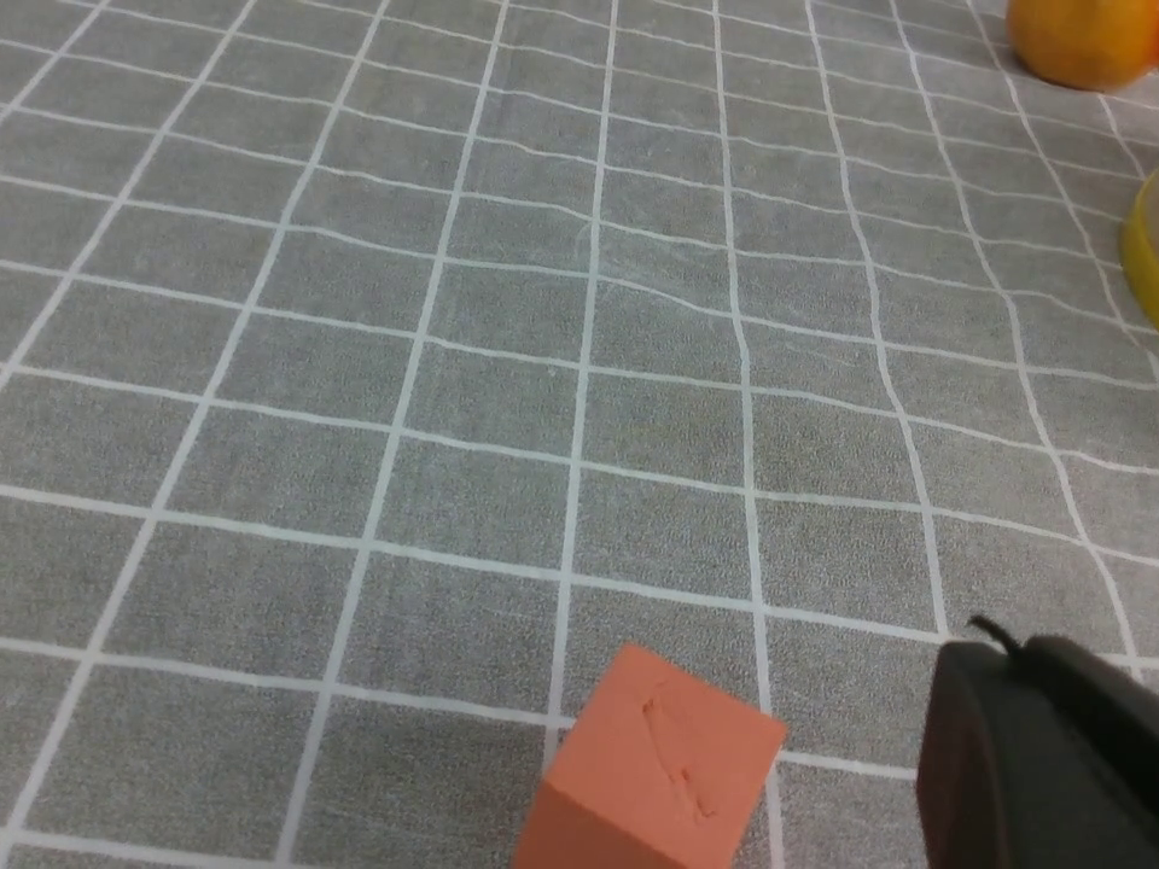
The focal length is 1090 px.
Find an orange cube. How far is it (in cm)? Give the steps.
Location: (664, 762)
Edge pixels: (561, 750), (744, 832)
Apparent size = √((744 - 561)² + (832 - 750)²) = 201 px
Actual size ≈ 3.4 cm
Distance = focal length × actual size / apparent size = 1090 × 3.4 / 201 = 18.4 cm
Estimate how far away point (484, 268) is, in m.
0.341
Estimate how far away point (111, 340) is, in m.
0.285
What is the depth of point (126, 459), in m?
0.257
